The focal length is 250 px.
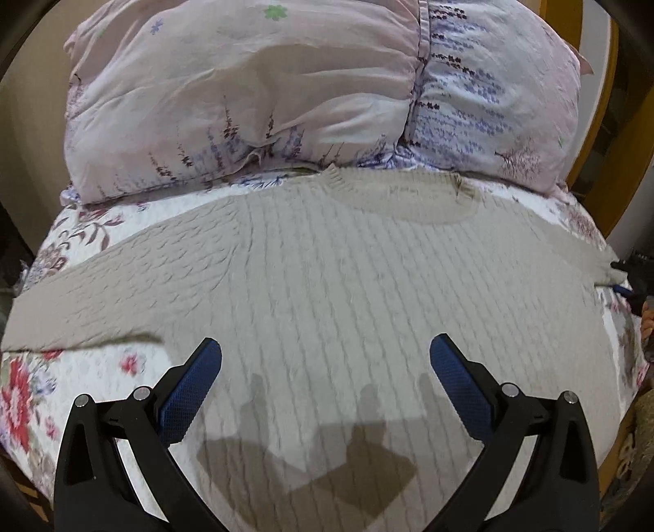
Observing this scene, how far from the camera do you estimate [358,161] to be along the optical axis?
1.013 ft

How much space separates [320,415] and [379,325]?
7.8 cm

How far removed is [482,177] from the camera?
36.6cm

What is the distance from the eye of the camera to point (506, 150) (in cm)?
31.3

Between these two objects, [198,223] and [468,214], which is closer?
[198,223]

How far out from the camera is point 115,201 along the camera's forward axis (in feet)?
0.89

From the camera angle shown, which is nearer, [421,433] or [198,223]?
[421,433]

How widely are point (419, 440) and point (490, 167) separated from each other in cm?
41.3

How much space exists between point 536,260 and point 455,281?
0.15 m

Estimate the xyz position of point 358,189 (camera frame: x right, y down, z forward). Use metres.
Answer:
(0.037, -0.090, 0.287)

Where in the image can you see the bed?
(94, 368)

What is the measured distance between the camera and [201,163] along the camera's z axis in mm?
266

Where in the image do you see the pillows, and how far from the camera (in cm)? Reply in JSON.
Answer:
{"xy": [286, 94], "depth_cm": 22.9}

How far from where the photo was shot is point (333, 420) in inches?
5.37

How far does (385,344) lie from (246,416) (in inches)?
4.23

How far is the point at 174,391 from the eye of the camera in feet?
0.22

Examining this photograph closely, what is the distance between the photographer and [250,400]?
0.14 meters

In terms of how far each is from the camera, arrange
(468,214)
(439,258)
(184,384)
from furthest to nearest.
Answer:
(468,214) > (439,258) > (184,384)

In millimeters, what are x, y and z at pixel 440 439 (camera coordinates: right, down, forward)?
(76, 116, 127)
